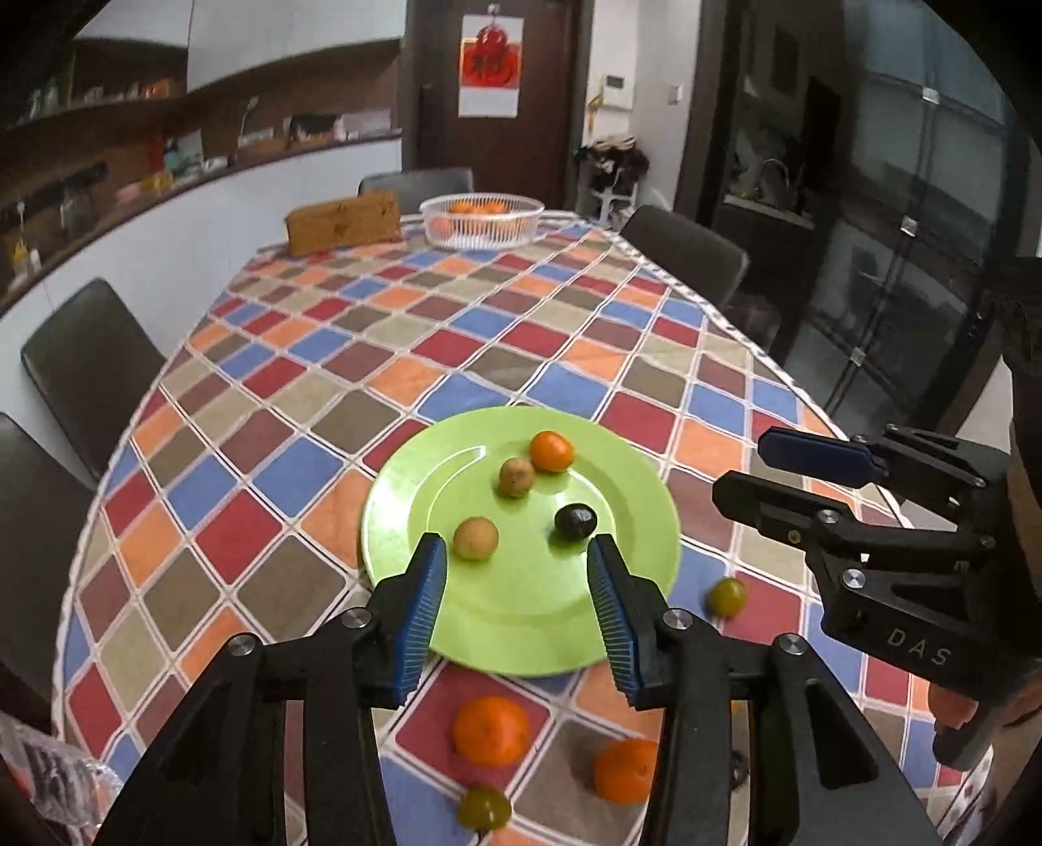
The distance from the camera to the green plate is 23.1cm.
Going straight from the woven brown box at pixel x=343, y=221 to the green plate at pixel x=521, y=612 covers 81.6cm.
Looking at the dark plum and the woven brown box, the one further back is the woven brown box.
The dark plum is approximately 2.9cm in width.
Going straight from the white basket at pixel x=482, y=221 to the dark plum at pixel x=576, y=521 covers 65.6cm.
